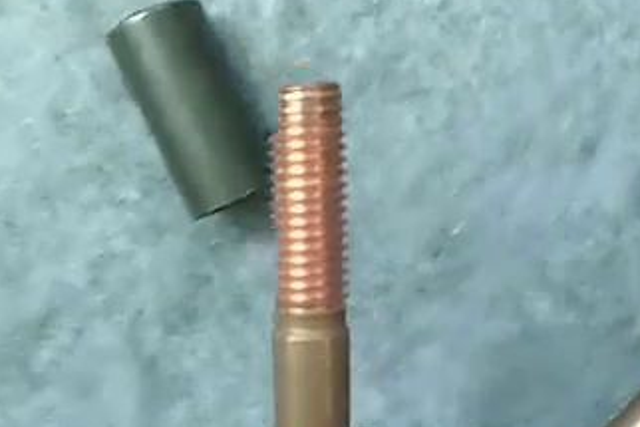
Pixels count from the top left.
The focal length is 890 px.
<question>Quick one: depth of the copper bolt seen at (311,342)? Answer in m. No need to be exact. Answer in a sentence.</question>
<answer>The camera is separated from the copper bolt seen at (311,342) by 0.11 m.</answer>
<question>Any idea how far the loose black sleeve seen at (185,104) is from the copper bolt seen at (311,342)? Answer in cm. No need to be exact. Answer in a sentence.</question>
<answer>Taking depth into account, the loose black sleeve seen at (185,104) and the copper bolt seen at (311,342) are 6 cm apart.</answer>
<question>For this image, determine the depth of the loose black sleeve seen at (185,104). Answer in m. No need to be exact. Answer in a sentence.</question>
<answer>The loose black sleeve seen at (185,104) sits 0.15 m from the camera.</answer>
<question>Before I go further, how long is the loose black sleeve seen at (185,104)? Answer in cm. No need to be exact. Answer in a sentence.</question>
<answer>Based on the photo, the length of the loose black sleeve seen at (185,104) is estimated at 3 cm.</answer>
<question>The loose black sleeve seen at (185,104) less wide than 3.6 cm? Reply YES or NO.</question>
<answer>YES</answer>
